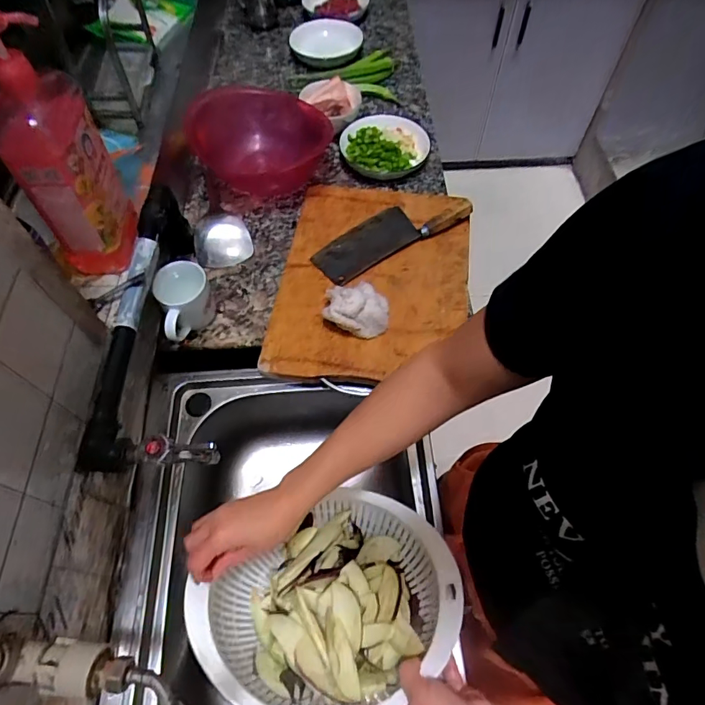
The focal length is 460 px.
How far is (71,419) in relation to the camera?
1.546 feet

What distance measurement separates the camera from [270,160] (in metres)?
0.919

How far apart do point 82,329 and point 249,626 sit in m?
0.380

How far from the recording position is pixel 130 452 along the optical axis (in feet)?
1.597

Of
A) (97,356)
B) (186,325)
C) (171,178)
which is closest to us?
(97,356)

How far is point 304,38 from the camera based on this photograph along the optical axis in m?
1.034

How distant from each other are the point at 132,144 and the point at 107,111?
0.096m

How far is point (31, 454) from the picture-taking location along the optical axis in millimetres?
413

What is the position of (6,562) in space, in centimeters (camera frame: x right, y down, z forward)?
(-28.7, 17.5, 38.3)

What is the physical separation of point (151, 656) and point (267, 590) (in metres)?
0.145

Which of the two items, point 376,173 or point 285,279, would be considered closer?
point 285,279

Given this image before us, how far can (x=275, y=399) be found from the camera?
2.298ft

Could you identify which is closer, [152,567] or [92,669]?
[92,669]

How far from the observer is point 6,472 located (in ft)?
1.251

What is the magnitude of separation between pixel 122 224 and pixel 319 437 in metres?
0.436

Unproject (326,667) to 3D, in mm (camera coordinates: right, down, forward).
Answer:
(-27, 330, 482)

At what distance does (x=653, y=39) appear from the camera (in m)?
1.363

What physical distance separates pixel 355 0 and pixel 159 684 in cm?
145.1

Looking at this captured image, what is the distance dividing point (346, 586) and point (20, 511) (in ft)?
1.060

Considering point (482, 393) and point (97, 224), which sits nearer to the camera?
point (482, 393)

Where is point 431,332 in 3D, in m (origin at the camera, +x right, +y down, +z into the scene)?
(0.116, -0.029, 0.673)

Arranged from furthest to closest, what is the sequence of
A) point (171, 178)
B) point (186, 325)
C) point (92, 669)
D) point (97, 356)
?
point (171, 178)
point (186, 325)
point (97, 356)
point (92, 669)

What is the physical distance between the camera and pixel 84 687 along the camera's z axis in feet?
1.118
